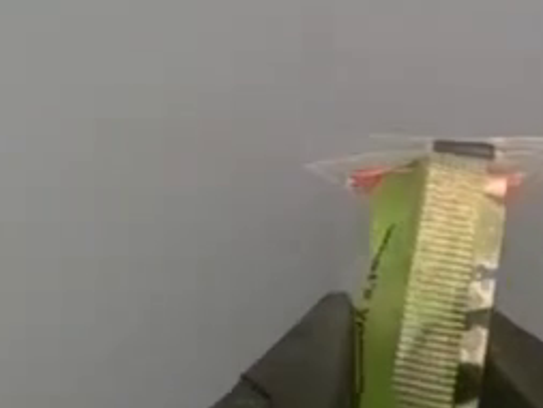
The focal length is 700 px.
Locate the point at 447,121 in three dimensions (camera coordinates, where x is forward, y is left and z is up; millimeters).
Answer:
(120, -31, 14)

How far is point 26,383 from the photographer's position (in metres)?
0.13

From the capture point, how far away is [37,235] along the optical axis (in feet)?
0.43

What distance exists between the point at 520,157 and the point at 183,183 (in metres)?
0.06

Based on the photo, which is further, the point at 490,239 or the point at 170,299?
the point at 170,299

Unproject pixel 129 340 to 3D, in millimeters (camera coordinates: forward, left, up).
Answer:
(126, 24, -24)

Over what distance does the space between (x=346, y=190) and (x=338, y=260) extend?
12 millimetres

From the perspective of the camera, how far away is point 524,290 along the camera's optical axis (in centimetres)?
11.5

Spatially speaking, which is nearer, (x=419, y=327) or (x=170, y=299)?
(x=419, y=327)

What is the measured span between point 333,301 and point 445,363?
20 millimetres

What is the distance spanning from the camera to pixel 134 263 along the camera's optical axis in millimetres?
127

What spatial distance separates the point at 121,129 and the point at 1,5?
0.03 metres

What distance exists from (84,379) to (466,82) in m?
0.09

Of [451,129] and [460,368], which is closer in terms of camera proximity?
[460,368]

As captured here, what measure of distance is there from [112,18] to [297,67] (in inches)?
1.41

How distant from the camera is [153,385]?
0.408ft

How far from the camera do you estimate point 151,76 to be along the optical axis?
0.13 meters

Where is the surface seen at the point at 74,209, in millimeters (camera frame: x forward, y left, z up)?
(129, 35, -1)

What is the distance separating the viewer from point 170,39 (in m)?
0.13

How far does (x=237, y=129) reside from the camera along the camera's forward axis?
4.95 inches

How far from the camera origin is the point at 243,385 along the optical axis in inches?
2.90
